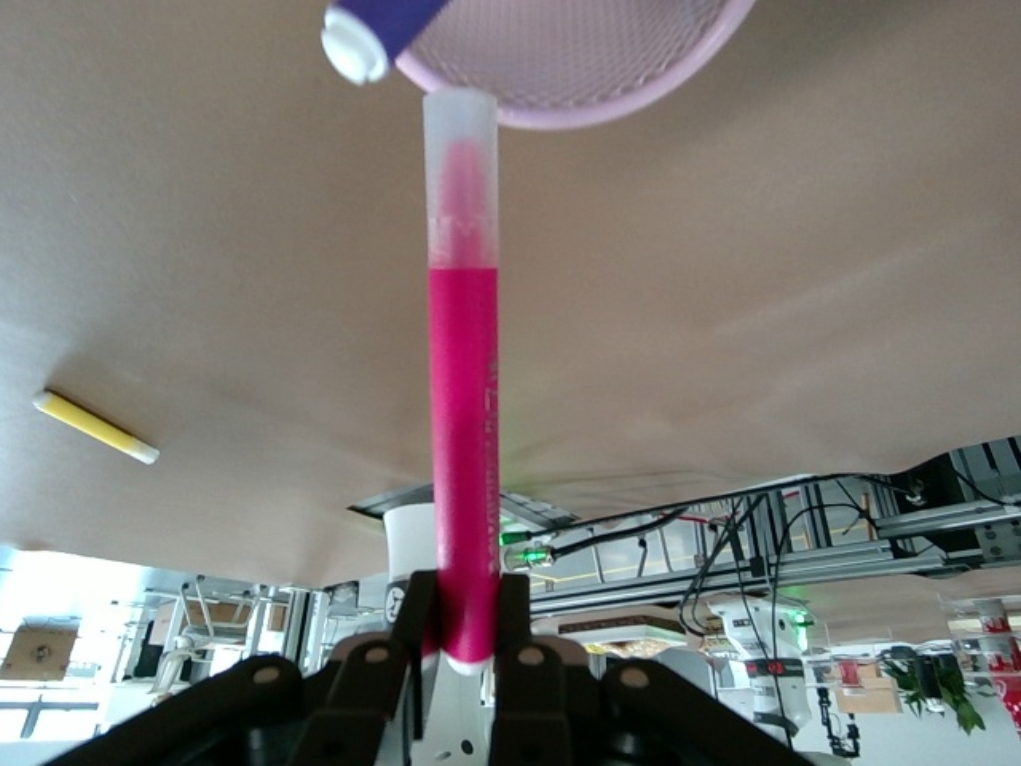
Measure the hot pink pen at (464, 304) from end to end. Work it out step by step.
True span ≈ 12.7 cm
Edge pixels: (459, 88), (474, 672)
Span in the image = sqrt((474 - 459)^2 + (672 - 88)^2) = 584 px
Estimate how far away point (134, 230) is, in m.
0.332
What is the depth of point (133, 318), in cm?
40.7
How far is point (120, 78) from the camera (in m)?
0.253
